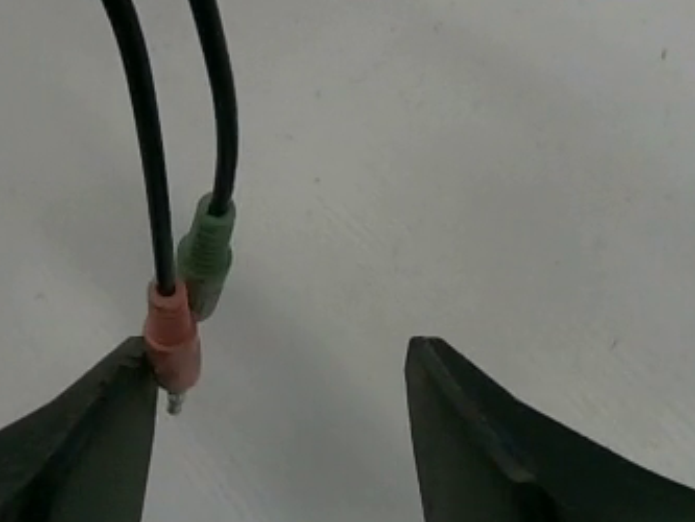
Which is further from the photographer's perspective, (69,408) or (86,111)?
(86,111)

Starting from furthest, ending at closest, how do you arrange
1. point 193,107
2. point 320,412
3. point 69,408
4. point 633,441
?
point 193,107 → point 320,412 → point 633,441 → point 69,408

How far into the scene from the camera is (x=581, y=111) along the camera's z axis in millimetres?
361

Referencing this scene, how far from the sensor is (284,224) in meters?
0.373

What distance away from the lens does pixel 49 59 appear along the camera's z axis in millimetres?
424

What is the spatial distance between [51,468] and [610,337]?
0.282 meters

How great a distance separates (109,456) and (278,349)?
0.246 metres

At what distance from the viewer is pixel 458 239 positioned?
356 mm

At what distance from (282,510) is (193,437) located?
5.0 cm

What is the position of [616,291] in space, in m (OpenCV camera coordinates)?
(0.107, 0.012, 0.338)

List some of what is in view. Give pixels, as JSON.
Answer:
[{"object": "pink plug", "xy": [168, 328]}, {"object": "green plug", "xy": [209, 257]}]

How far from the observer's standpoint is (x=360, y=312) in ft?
1.166

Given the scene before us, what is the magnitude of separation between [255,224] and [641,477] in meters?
0.300

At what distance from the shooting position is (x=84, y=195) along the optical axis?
39.8 centimetres

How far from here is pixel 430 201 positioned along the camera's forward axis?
36.3 centimetres

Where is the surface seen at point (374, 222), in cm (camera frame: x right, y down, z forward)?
(1.2, -1.7, 36.5)

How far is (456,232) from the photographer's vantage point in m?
0.357

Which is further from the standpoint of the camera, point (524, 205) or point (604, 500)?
point (524, 205)
